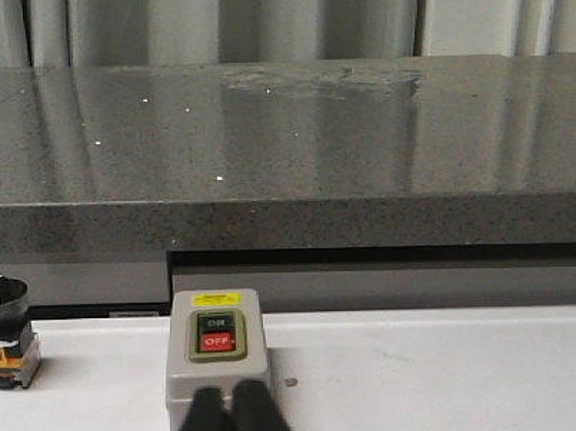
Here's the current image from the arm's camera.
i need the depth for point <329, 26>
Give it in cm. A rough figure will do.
I'd estimate 107 centimetres.

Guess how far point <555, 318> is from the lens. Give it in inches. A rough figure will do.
Somewhere near 21 inches.

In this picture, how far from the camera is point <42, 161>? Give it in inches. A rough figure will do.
I'd estimate 23 inches.

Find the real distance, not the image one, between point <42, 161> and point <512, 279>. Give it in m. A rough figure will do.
Roughly 0.39 metres.

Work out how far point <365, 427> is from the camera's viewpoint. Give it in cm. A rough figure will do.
Somewhere near 41 centimetres.

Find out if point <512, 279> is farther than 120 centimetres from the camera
No.

